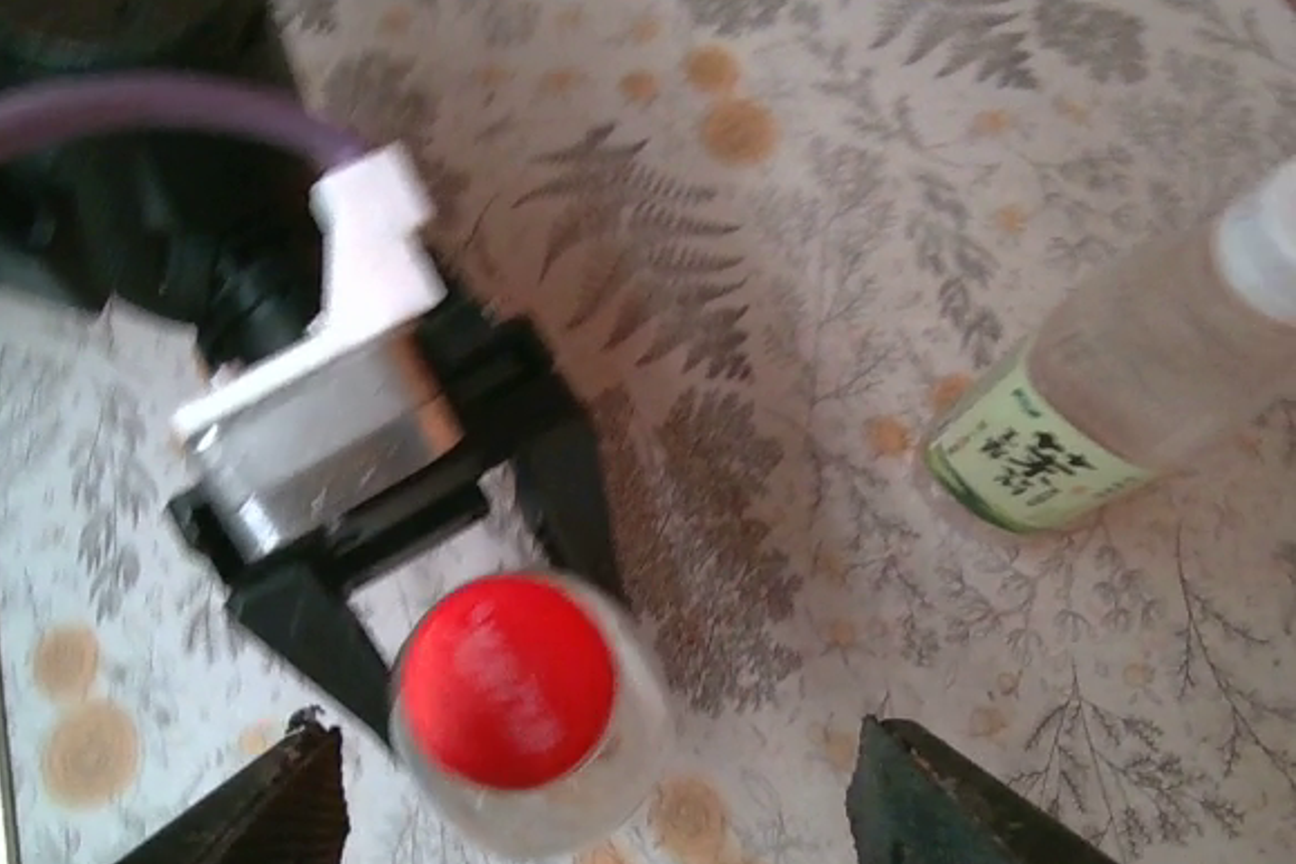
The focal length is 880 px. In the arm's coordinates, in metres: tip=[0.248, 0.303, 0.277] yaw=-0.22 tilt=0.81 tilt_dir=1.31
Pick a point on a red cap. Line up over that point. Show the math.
Red cap: at (506, 679)
Going straight down, the gripper lands at: (594, 771)
Gap right in the image ≈ -0.011 m
Gap up in the image ≈ 0.012 m
Image right, in the arm's axes = (cos(yaw), sin(yaw)) = (cos(-0.22), sin(-0.22)) = (0.976, -0.218)
Image up, in the arm's axes = (-sin(yaw), cos(yaw)) = (0.218, 0.976)
Move = gap right × image right + gap up × image up = -0.011 × (0.976, -0.218) + 0.012 × (0.218, 0.976) = (-0.008, 0.014) m
Target = tip + move = (0.248, 0.303) + (-0.008, 0.014) = (0.240, 0.317) m
Distance to move = √((-0.008)² + 0.014²) = 0.016 m
Lined up before moving (within 0.02 m)? 0.016 < 0.02, so yes
